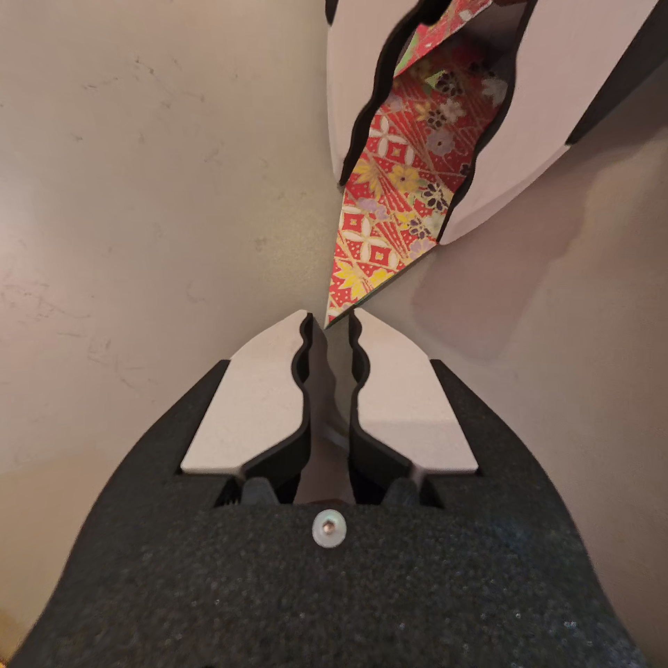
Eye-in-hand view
sensor-to-pixel [534, 342] distance ... 5.5 inches.
dist the worktop at [144, 181] to pixel [565, 294] ... 9.1 inches.
real distance pixel [534, 342] to pixel [5, 257] ... 11.5 inches.
pixel [285, 97] range from camera ... 6.1 inches.
pixel [5, 257] distance from lens ... 6.3 inches.
